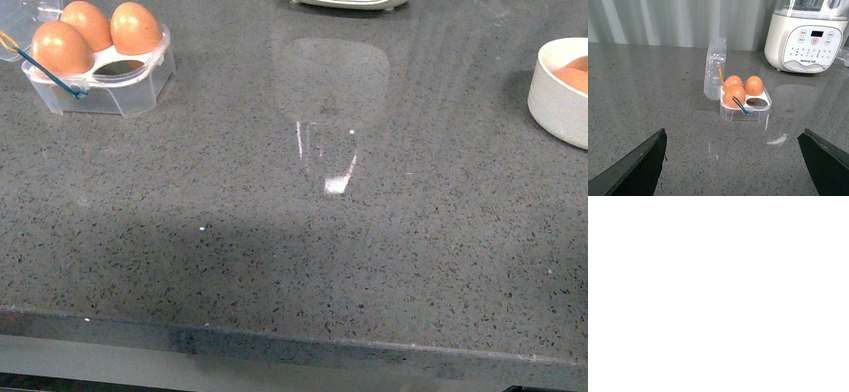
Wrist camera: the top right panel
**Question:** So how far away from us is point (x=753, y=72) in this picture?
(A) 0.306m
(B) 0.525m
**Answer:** B

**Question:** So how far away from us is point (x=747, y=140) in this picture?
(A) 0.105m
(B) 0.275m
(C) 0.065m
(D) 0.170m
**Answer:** B

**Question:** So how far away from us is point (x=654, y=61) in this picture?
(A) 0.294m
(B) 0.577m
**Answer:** B

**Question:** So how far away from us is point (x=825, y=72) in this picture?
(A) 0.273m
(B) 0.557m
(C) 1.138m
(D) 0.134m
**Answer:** B

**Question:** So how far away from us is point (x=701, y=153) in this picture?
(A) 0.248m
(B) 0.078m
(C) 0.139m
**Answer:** A

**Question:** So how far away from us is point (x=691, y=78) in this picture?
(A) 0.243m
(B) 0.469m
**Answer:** B

